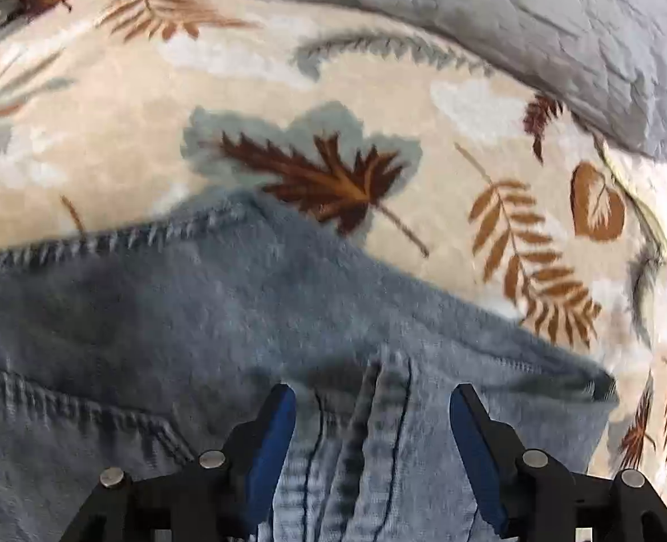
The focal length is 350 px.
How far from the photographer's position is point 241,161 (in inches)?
7.38

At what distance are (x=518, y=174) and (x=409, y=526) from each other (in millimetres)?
284

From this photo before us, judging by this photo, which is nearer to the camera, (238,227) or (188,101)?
(238,227)

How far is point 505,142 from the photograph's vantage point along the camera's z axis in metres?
0.280

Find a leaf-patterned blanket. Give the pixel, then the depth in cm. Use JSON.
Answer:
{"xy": [315, 81], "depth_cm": 22.9}

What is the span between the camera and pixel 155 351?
4.56 inches

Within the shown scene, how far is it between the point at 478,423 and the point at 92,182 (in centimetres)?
20.6

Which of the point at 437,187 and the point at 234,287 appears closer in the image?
the point at 234,287

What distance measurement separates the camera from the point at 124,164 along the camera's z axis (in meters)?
0.162

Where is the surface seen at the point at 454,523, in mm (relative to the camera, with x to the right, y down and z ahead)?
(53, 116, 123)

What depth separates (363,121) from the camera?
0.229 metres

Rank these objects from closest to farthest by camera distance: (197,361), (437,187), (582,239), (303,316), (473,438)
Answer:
(473,438)
(197,361)
(303,316)
(437,187)
(582,239)

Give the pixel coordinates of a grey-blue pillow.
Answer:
(514,13)

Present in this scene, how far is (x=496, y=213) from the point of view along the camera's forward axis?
0.798 ft

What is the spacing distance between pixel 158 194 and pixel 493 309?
21.2 cm

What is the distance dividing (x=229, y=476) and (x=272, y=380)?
0.208ft

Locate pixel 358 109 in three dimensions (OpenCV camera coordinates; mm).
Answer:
(16, -116, 232)

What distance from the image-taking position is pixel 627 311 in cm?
25.1

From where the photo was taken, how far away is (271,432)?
0.088 metres
